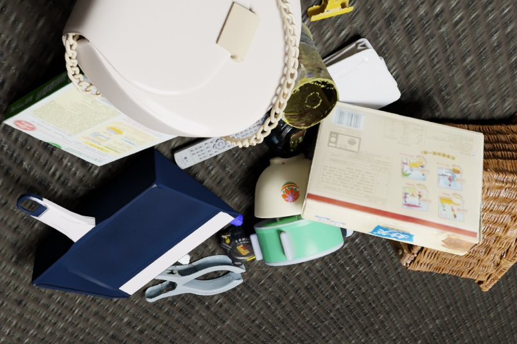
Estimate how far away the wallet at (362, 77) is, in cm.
76.9
